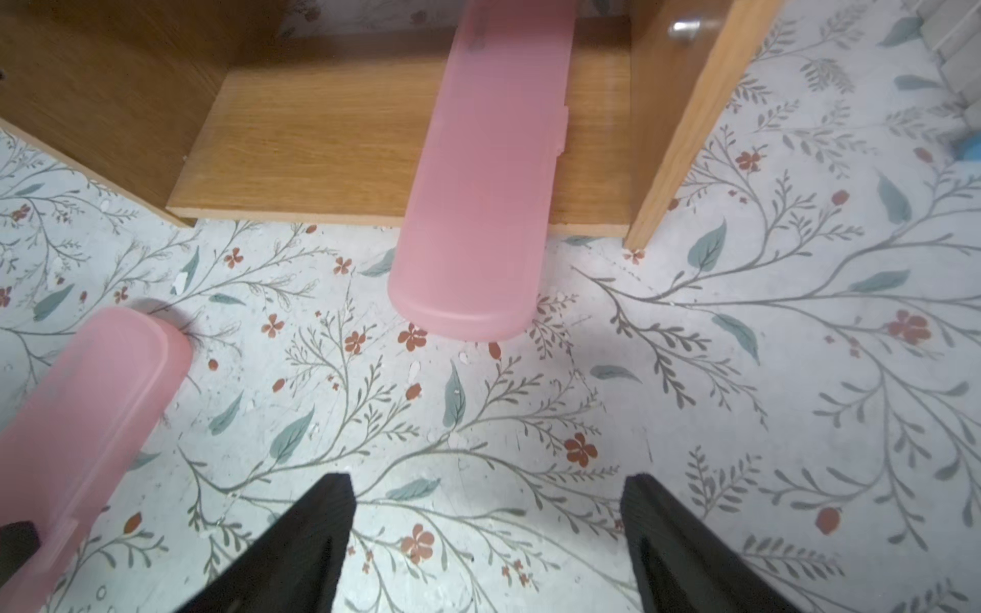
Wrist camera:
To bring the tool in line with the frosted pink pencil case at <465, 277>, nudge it left.
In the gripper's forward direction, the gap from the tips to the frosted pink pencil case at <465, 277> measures 0.090 meters.
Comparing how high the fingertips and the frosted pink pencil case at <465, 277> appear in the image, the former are lower.
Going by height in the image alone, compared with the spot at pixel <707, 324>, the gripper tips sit lower.
